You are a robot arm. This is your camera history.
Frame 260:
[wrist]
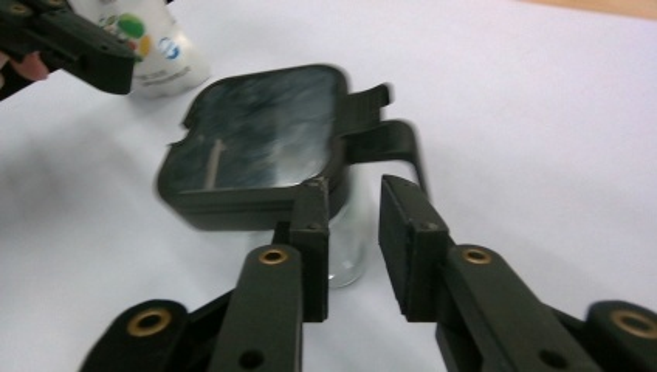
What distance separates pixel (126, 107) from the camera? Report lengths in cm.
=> 32.8 centimetres, roughly.
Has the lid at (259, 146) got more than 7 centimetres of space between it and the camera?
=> Yes
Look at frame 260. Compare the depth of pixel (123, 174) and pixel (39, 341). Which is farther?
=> Pixel (123, 174) is further.
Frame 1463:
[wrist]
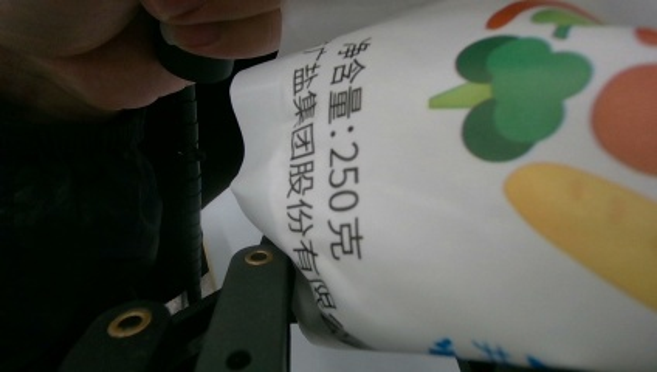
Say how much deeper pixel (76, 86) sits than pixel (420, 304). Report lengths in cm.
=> Pixel (76, 86) is farther by 4.3 centimetres.
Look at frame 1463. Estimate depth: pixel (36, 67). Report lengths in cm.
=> I'd estimate 9.9 centimetres.
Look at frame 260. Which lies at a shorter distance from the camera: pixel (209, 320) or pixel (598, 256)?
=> Pixel (209, 320) sits closer.
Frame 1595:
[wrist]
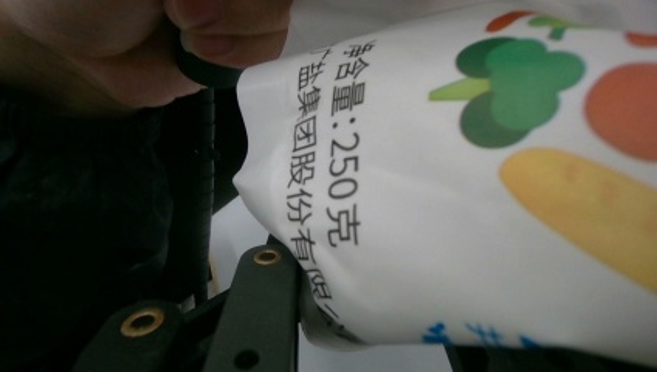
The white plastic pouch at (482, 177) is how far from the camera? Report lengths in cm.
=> Looks like 5.6 centimetres.
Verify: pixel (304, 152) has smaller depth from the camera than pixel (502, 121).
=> No
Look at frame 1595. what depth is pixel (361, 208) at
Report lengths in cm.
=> It's about 6.7 centimetres away.
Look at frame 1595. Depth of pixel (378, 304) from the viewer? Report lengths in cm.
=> The camera is 6.8 centimetres from pixel (378, 304).
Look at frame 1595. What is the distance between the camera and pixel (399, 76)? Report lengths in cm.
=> Looks like 6.9 centimetres.
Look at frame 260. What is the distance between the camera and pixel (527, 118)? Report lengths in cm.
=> 21.7 centimetres or so.
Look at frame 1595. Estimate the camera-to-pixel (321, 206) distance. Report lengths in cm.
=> It's 7.2 centimetres away.
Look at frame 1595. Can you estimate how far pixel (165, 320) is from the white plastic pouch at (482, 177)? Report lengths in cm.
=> approx 6.4 centimetres
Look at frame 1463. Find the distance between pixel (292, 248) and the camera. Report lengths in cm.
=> Its depth is about 7.6 centimetres.
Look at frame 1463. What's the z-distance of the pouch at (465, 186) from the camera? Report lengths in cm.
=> Close to 5.6 centimetres.
